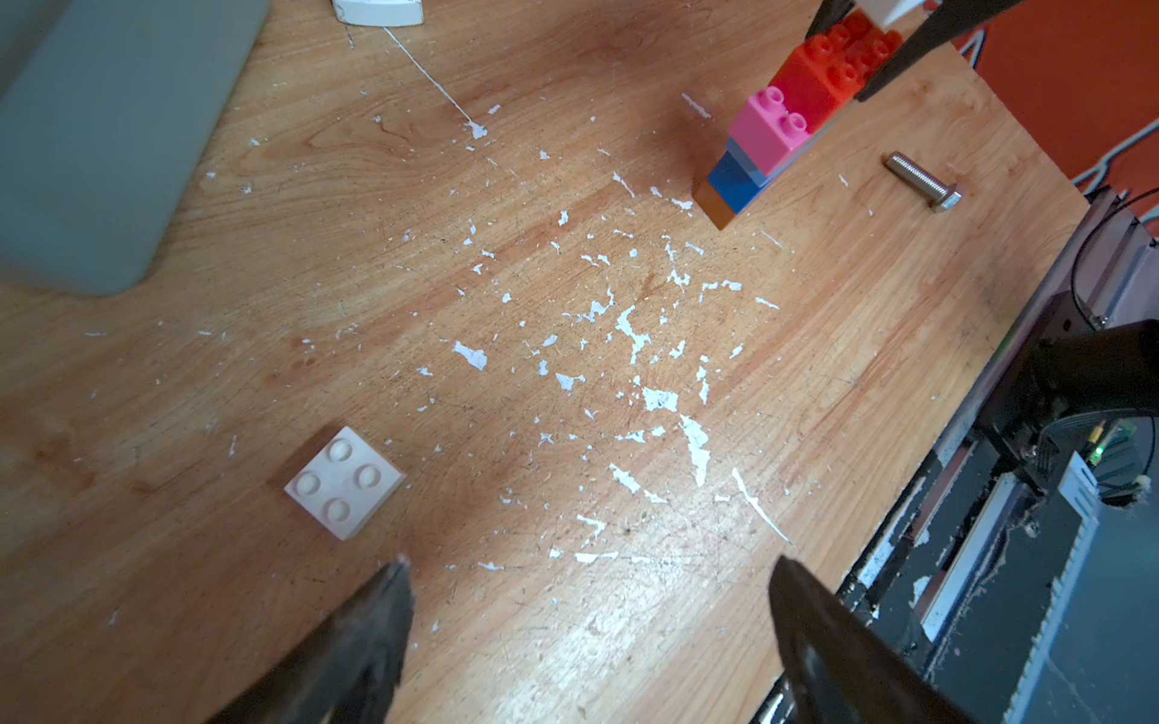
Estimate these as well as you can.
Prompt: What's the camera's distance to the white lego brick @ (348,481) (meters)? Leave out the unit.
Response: 0.173

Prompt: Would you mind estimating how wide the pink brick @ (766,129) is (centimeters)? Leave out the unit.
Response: 3.2

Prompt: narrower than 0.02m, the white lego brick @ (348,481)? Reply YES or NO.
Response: NO

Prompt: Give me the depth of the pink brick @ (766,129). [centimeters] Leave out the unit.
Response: 19.6

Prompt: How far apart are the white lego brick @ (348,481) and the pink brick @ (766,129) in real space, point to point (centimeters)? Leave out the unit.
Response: 24.3

